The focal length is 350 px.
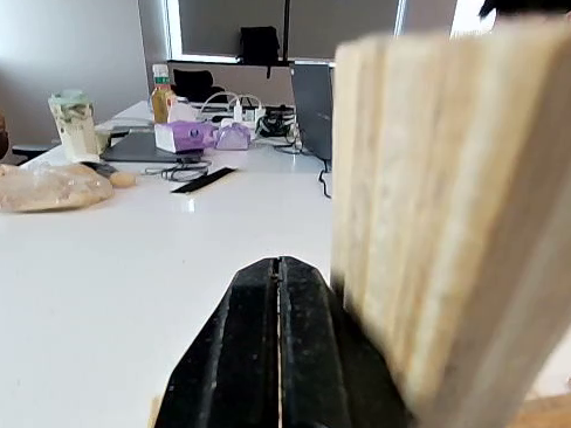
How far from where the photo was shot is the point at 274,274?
0.083 meters

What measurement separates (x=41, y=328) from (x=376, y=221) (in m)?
0.357

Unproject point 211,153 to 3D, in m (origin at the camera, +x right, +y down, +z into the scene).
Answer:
(-0.200, -0.160, 0.959)

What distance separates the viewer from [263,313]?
0.069 m

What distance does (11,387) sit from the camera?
9.74 inches

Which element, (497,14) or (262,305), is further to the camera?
(497,14)

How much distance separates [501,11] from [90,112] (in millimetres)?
991

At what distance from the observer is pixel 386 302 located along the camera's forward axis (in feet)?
0.205

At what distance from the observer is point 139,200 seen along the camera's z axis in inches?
24.17

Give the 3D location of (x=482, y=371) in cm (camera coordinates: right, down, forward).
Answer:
(3.3, 2.7, 6.0)

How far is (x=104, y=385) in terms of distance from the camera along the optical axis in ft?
0.834

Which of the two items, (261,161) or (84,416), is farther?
(261,161)

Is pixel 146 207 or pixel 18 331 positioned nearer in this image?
pixel 18 331

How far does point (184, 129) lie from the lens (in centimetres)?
86.8

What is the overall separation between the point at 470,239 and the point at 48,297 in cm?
41.1

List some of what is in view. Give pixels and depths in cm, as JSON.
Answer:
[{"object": "leg", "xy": [467, 209], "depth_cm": 5.0}]

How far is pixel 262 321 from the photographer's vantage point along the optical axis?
0.220 feet

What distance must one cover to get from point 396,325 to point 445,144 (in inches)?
1.20
